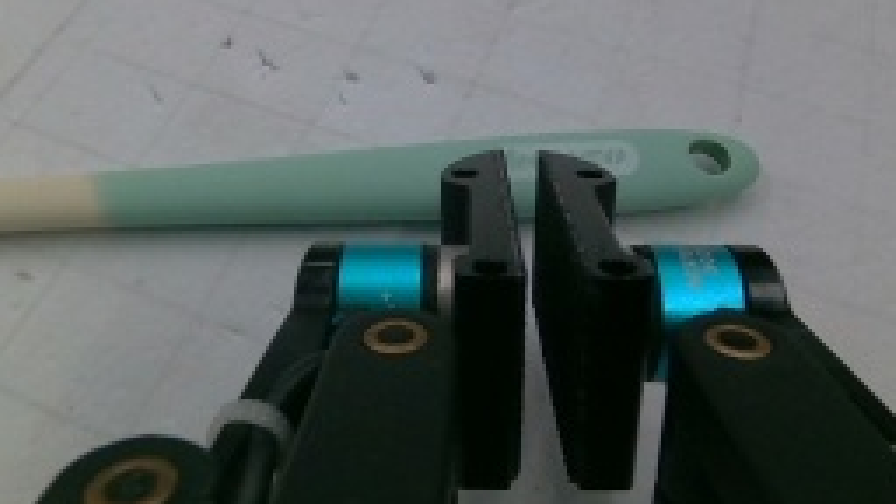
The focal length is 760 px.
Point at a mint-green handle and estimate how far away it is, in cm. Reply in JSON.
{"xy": [680, 169], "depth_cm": 11.1}
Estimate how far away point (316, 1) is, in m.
0.149
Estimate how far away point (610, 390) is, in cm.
7.4
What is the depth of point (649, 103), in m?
0.142
